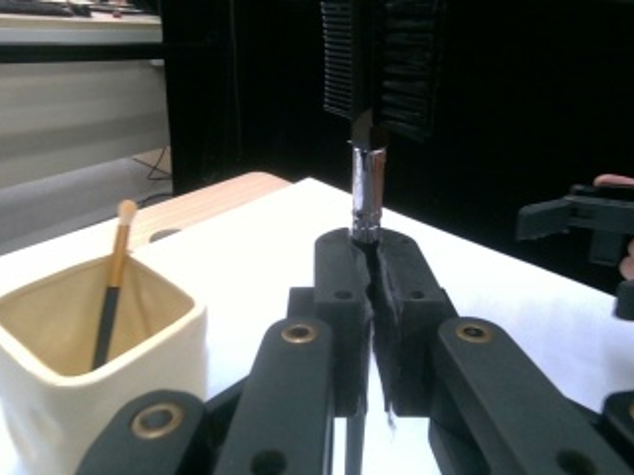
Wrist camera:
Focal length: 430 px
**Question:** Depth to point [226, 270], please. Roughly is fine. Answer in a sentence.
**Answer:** The scene depth at point [226, 270] is 0.42 metres.

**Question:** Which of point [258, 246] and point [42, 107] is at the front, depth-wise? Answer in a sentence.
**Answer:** Checking point [258, 246] against point [42, 107], the one with less depth is point [258, 246].

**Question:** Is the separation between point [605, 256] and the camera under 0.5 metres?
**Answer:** yes

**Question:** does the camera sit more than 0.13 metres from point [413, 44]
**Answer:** no

